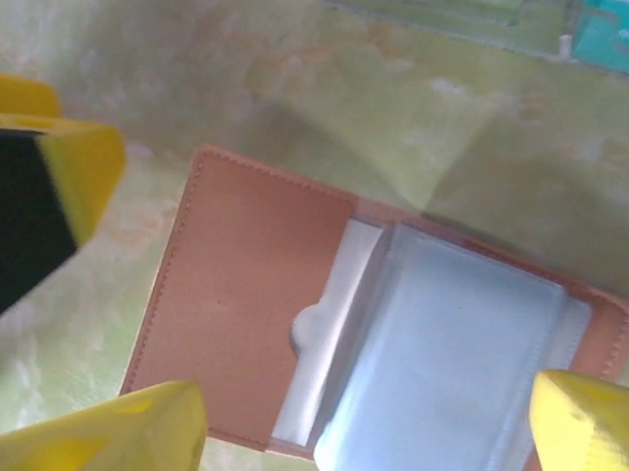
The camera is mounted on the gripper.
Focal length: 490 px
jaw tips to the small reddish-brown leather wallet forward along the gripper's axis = 9.1 cm
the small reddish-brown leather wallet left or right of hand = left
